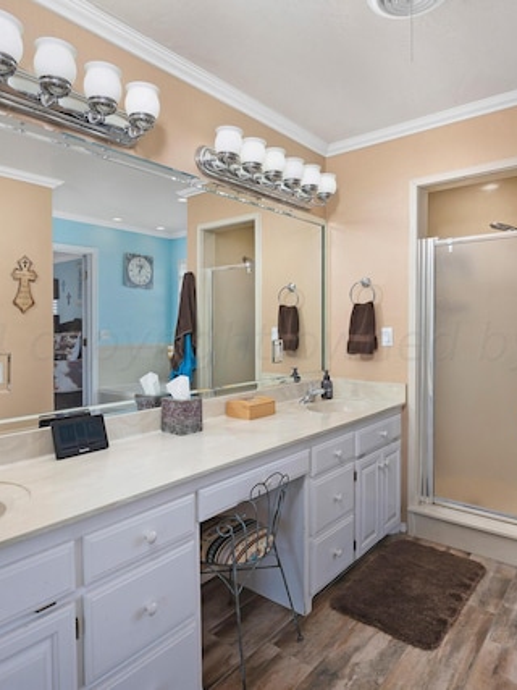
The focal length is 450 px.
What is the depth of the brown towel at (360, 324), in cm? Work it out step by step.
Opposite edges: (363, 302), (363, 355)
Actual span ≈ 33.9 cm
Span in the image = 355 - 302 = 53 px
Distance = focal length × actual span / span in the image = 450 × 33.9 / 53 = 287.8 cm
